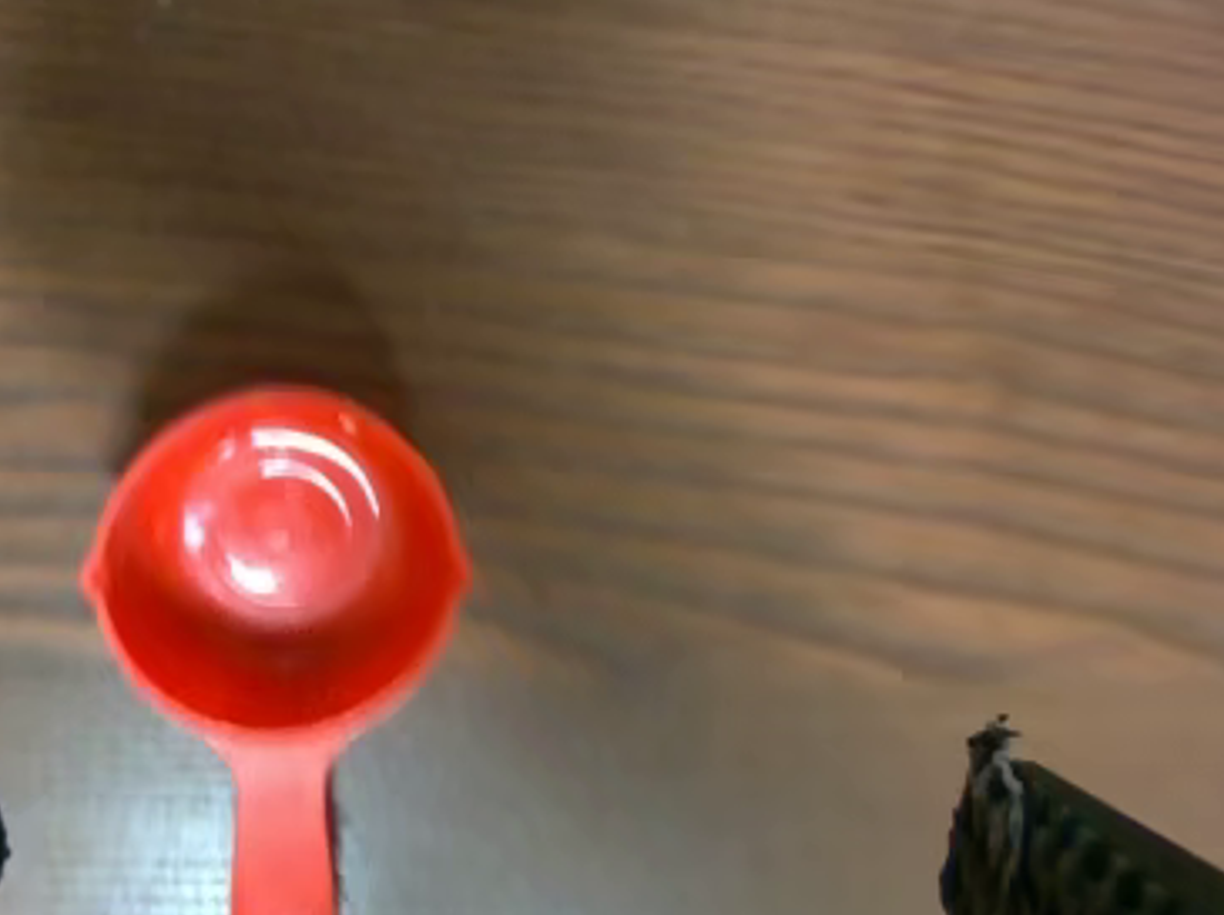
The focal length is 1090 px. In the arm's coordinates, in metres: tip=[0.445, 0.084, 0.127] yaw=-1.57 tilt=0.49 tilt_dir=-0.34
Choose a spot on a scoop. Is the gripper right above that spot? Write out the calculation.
Scoop: at (276, 568)
Where the gripper would land: (367, 609)
Error right in the image ≈ -0.017 m
Error up in the image ≈ 0.008 m
Image right, in the arm's axes = (cos(yaw), sin(yaw)) = (cos(-1.57), sin(-1.57)) = (0.001, -1.000)
Image up, in the arm's axes = (-sin(yaw), cos(yaw)) = (1.000, 0.001)
Move = error right · image right + error up · image up = -0.017 · (0.001, -1.000) + 0.008 · (1.000, 0.001) = (0.008, 0.017) m
Goal = tip + move = (0.445, 0.084) + (0.008, 0.017) = (0.453, 0.101) m
Length of the move = √(0.008² + 0.017²) = 0.019 m
Lined up (within 0.02 m)? 0.019 < 0.02, so yes
